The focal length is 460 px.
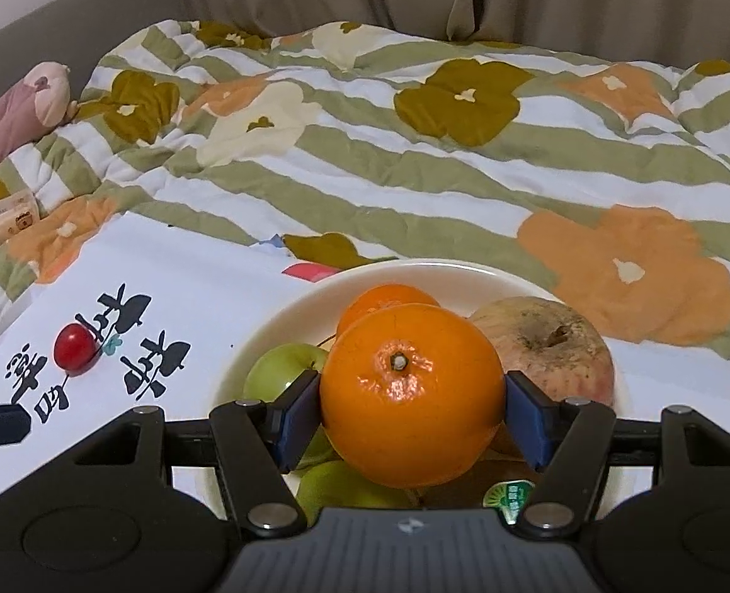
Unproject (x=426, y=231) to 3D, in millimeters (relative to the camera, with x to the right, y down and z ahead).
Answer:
(80, -85, 602)

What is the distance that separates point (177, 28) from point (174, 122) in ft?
1.430

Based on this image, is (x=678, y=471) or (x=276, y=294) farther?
(x=276, y=294)

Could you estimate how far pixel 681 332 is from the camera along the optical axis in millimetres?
428

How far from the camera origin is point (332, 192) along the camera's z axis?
714 mm

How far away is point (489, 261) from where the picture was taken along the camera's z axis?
53.6 cm

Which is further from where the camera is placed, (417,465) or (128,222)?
(128,222)

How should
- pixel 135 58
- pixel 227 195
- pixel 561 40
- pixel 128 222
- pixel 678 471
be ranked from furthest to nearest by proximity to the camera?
pixel 135 58 → pixel 561 40 → pixel 227 195 → pixel 128 222 → pixel 678 471

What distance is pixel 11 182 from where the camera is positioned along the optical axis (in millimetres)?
796

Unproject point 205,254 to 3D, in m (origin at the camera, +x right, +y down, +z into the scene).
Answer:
(-0.128, -0.032, 0.359)

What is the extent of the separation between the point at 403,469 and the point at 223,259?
0.273m

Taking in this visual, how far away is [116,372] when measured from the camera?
0.286 m

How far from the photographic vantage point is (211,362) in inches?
11.08

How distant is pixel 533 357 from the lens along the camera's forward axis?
16.8cm

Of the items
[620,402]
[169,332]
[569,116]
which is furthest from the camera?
[569,116]

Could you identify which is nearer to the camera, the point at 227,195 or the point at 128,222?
the point at 128,222

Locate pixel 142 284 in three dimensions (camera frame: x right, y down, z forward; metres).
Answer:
(-0.177, -0.007, 0.343)

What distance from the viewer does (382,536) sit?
57mm

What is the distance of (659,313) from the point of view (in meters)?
0.445

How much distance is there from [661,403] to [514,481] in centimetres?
11.9

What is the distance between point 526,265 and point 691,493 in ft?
1.613

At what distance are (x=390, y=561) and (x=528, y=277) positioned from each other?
0.496 meters

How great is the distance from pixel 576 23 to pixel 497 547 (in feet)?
4.036
